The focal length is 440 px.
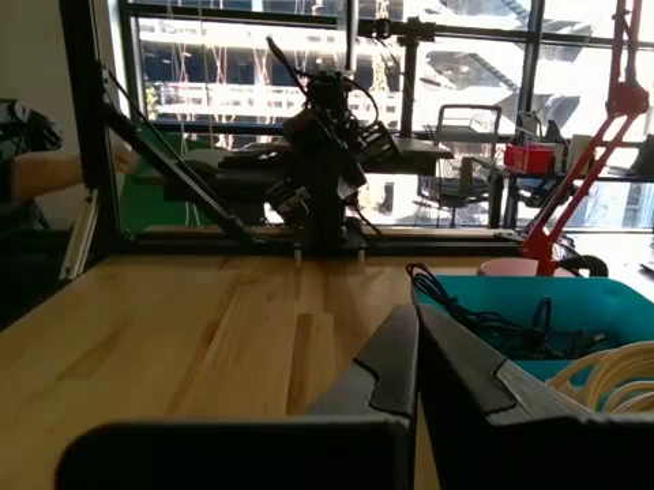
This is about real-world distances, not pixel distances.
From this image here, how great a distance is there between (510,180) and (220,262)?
2272 mm

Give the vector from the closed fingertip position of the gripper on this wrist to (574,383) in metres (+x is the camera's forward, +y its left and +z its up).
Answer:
(0.190, -0.154, -0.081)

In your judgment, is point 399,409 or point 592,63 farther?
point 592,63

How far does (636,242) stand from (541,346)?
3927 millimetres

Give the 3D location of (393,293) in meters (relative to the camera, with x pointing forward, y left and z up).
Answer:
(0.625, -0.096, -0.069)

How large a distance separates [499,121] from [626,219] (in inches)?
58.96

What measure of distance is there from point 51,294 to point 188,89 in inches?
125.96

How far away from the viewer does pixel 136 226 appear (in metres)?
0.904

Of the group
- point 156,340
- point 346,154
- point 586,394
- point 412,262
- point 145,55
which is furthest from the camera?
point 145,55

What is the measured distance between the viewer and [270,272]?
69.9 centimetres

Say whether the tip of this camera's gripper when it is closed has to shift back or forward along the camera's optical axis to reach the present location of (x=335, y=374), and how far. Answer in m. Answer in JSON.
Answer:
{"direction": "forward", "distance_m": 0.330}

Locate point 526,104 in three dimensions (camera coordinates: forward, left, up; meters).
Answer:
(3.378, -1.603, 1.135)

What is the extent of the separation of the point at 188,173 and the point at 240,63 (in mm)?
2943

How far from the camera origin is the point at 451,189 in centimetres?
330.5

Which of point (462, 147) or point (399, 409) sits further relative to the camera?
point (462, 147)

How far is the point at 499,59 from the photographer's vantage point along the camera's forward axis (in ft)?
10.841

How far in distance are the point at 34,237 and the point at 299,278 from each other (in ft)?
1.556

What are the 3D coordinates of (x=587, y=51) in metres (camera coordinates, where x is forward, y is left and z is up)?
(3.248, -2.057, 1.537)

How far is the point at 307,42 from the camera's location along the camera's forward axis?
11.167ft

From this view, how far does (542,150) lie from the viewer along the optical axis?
7.386 ft

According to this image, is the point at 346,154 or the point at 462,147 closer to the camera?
the point at 346,154

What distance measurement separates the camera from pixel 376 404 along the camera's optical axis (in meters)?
0.060

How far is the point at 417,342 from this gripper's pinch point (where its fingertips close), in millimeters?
25

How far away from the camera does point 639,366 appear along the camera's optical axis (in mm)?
252

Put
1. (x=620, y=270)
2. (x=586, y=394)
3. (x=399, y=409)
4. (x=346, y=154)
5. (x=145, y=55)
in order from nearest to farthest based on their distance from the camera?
(x=399, y=409)
(x=586, y=394)
(x=346, y=154)
(x=620, y=270)
(x=145, y=55)

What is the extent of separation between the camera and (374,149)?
1.934 ft

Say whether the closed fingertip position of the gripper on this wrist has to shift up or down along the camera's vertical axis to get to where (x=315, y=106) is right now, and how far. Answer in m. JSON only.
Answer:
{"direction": "up", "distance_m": 0.200}
